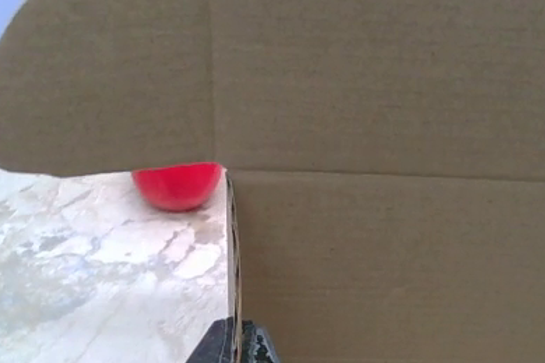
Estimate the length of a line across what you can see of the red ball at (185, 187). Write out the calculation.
True size ≈ 6.3 cm
Endpoints: (141, 193), (217, 183)
Apparent size = √((217 - 141)² + (193 - 183)²) = 77 px
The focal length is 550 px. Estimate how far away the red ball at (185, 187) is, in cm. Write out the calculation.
Distance = focal length · true size / apparent size = 550 · 6.3 / 77 = 45.0 cm
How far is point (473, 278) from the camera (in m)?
0.17
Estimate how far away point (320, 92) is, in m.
0.13
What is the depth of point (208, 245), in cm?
44.4
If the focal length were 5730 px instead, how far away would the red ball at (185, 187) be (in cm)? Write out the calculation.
Distance = focal length · true size / apparent size = 5730 · 6.3 / 77 = 468.8 cm
